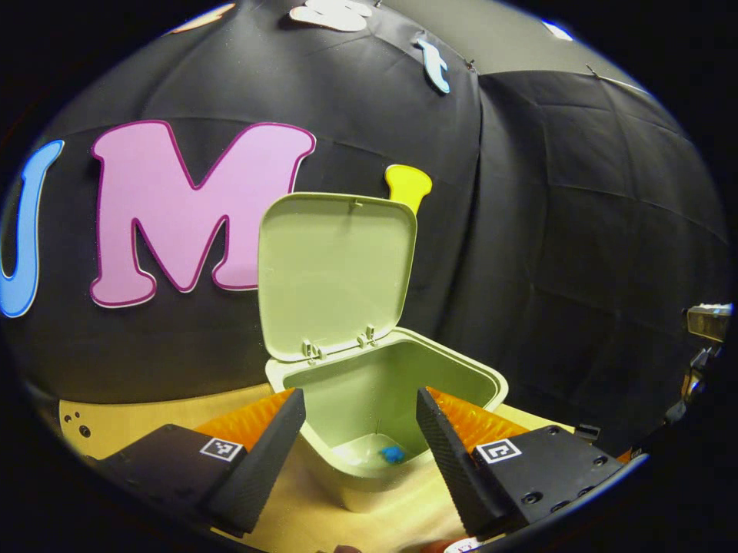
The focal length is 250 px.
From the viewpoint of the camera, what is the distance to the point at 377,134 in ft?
1.420

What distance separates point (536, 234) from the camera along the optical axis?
68.8cm

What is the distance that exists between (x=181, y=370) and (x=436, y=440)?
1.510 ft

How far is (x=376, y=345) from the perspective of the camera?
11.94 inches

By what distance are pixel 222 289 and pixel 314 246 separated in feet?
0.733

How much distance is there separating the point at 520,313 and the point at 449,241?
1.267 ft

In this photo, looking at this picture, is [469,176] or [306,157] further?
[469,176]

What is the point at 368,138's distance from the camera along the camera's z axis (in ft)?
1.392

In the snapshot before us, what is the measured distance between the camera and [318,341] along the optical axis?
0.264m

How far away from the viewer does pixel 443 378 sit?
276 millimetres

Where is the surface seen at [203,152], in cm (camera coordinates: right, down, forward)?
(-23.0, -20.2, 24.7)

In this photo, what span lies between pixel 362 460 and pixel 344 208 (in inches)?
18.49

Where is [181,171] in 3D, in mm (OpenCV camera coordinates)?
(-254, -167, 236)

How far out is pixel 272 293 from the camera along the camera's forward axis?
21.5 cm

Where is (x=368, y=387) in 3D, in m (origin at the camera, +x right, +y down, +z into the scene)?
(0.001, 0.193, 0.342)

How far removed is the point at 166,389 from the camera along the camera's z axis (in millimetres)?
313

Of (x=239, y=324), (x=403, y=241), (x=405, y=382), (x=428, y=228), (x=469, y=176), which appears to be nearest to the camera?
(x=403, y=241)

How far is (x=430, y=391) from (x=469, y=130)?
94.0 centimetres

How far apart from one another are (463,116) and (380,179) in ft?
1.806

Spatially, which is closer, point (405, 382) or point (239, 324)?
point (405, 382)

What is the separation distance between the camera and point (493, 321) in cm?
79.6

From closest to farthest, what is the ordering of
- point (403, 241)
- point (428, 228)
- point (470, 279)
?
1. point (403, 241)
2. point (428, 228)
3. point (470, 279)

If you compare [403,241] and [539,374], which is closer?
[403,241]
